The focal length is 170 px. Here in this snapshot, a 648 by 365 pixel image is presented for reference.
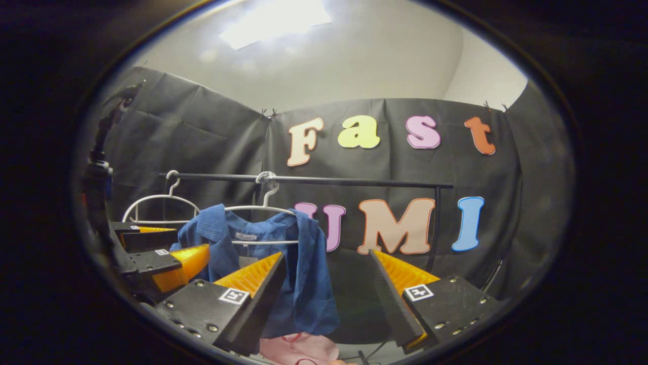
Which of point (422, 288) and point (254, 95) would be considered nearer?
point (422, 288)

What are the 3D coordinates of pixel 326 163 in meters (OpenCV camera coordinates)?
(0.002, -0.145, 0.902)

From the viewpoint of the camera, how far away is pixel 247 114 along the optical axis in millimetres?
1071

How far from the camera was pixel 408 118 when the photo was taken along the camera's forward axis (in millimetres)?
793

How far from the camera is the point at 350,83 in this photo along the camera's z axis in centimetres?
132.8

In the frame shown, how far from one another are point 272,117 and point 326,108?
54.7cm

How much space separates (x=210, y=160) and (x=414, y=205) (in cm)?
111.5

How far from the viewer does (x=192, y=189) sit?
0.677m

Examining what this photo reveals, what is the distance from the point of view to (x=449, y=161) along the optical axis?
630mm

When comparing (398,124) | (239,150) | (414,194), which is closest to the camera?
(414,194)

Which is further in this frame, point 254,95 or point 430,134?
point 254,95

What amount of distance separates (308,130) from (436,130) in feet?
2.736

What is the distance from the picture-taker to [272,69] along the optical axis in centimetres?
131.1

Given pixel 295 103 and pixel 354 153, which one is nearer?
pixel 354 153

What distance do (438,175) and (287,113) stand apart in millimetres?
1239

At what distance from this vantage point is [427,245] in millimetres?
572

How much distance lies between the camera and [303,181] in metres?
0.376

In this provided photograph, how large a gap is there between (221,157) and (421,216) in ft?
3.769

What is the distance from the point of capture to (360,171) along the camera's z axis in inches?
31.76

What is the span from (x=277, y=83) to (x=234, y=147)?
4.016 ft

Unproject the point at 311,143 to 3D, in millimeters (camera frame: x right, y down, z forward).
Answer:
(-96, -313, 993)

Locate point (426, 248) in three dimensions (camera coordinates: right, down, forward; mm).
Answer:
(454, 320, 571)

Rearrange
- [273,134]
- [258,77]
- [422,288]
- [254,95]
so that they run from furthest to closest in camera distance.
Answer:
1. [254,95]
2. [258,77]
3. [273,134]
4. [422,288]
